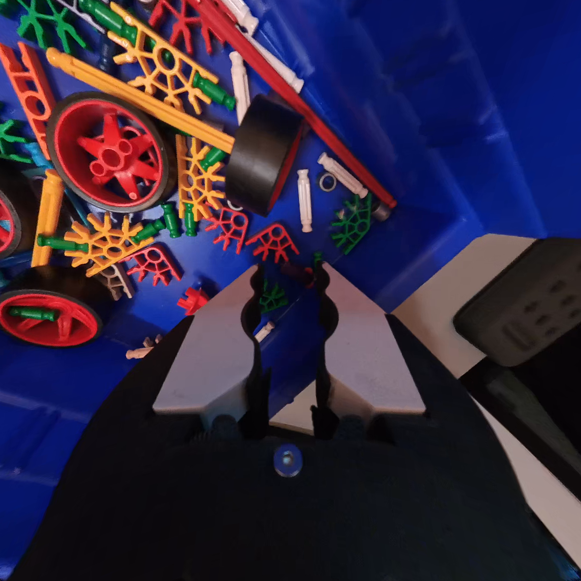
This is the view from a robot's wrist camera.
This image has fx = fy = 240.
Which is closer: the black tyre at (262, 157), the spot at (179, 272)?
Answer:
The black tyre at (262, 157).
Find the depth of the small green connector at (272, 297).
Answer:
15.7 centimetres.
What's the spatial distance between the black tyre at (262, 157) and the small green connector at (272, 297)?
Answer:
8.7 centimetres.
